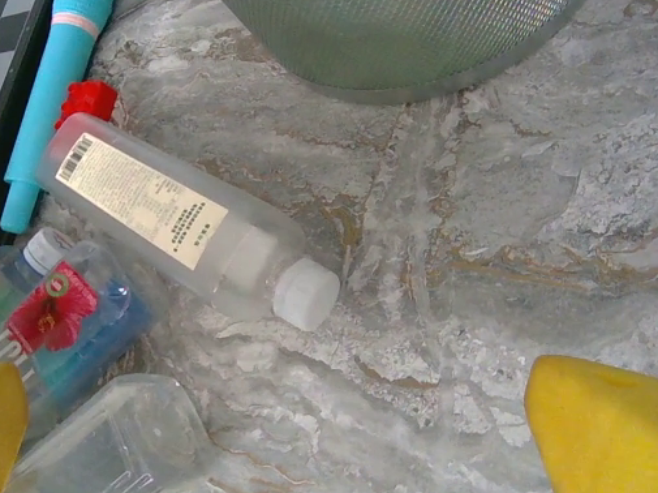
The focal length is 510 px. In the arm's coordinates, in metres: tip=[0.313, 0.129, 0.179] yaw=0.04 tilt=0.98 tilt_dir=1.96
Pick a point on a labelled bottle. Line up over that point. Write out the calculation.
Labelled bottle: at (207, 234)
Spot straight below the gripper: (442, 414)
Error right in the picture ≈ -0.084 m
Error up in the picture ≈ 0.079 m
Picture right, in the arm's axes = (cos(yaw), sin(yaw)) = (cos(0.04), sin(0.04)) = (0.999, 0.040)
Picture up, in the arm's axes = (-sin(yaw), cos(yaw)) = (-0.040, 0.999)
Move = error right * picture right + error up * picture up = -0.084 * (0.999, 0.040) + 0.079 * (-0.040, 0.999) = (-0.087, 0.076) m
New position = tip + move = (0.313, 0.129) + (-0.087, 0.076) = (0.226, 0.205) m
Length of the move = sqrt((-0.087)^2 + 0.076^2) = 0.116 m
Lined up before moving (within 0.02 m)? 0.116 >= 0.02, so no
